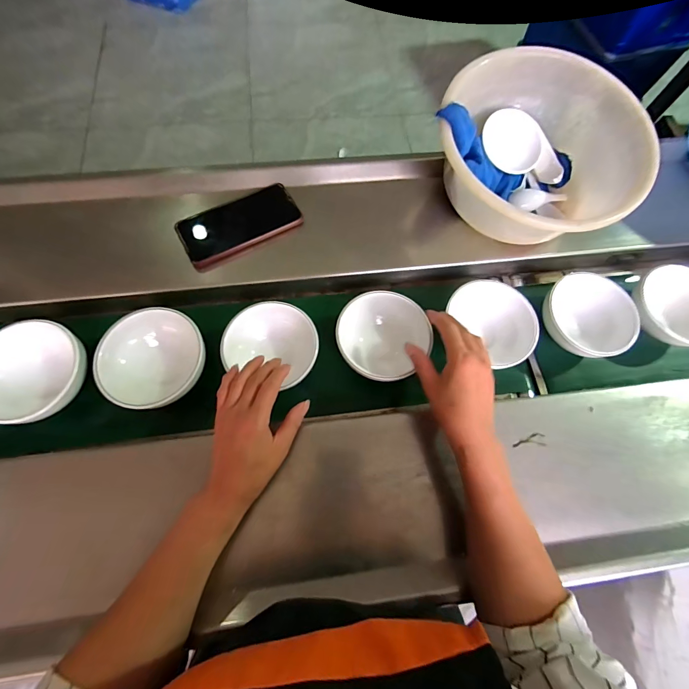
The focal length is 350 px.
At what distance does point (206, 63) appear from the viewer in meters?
1.992

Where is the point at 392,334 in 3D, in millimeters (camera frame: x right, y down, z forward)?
(62, -13, 453)

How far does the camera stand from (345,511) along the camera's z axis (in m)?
0.385

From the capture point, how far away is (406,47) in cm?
203.6

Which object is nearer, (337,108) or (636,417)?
(636,417)

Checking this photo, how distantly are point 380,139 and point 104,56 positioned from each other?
160.8cm

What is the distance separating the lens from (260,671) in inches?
8.46

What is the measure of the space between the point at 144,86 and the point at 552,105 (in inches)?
80.08

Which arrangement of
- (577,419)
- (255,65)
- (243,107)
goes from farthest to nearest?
(255,65) → (243,107) → (577,419)

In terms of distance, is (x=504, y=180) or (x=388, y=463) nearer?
(x=388, y=463)

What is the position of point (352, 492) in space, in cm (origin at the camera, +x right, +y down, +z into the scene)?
(0.9, 16.6, 39.1)

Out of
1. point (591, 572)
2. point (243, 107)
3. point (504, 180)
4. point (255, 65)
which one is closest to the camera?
point (591, 572)

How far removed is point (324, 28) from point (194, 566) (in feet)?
8.820

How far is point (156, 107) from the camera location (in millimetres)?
1789

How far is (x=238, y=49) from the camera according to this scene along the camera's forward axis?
2000mm

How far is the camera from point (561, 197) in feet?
1.687

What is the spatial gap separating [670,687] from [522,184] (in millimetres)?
1018

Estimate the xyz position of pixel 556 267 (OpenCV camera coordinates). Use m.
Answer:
(0.331, -0.120, 0.545)

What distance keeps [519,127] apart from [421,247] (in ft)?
0.698

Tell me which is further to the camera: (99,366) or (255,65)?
(255,65)

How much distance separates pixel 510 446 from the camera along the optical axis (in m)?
0.411

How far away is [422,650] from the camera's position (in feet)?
0.723

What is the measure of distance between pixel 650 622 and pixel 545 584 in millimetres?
787
